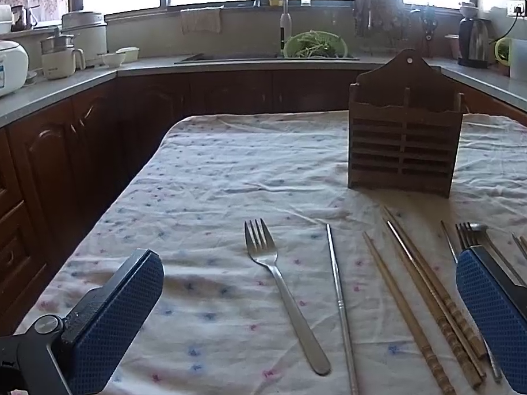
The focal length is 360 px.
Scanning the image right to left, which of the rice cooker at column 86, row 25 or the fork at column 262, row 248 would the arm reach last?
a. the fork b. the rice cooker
b
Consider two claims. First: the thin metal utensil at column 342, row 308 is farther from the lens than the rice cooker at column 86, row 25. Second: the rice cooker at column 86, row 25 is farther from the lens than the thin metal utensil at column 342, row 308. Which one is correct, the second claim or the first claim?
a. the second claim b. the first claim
a
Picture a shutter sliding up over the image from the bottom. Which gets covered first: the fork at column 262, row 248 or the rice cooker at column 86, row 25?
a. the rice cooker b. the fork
b
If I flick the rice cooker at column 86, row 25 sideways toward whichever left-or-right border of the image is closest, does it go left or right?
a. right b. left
b
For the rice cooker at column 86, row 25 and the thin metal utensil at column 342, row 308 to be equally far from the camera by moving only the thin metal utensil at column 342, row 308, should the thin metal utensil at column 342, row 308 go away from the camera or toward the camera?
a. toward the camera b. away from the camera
b
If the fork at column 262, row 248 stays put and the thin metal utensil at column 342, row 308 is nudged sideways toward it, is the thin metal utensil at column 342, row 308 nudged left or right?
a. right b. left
b
